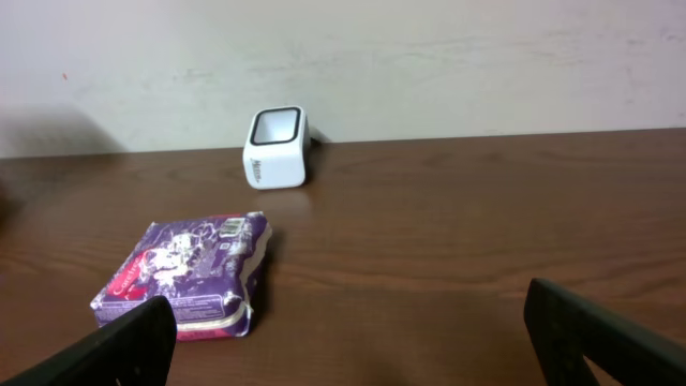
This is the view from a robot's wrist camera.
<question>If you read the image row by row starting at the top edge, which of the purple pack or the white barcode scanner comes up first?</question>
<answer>The white barcode scanner</answer>
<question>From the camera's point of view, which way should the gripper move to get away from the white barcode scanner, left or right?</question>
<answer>Right</answer>
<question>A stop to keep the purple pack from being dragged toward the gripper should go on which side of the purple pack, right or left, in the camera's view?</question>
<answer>Right</answer>
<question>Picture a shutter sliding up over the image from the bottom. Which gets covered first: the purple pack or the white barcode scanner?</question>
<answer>The purple pack</answer>
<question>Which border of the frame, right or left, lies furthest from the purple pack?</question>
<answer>Right</answer>
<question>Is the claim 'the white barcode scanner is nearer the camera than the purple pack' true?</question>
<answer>No</answer>
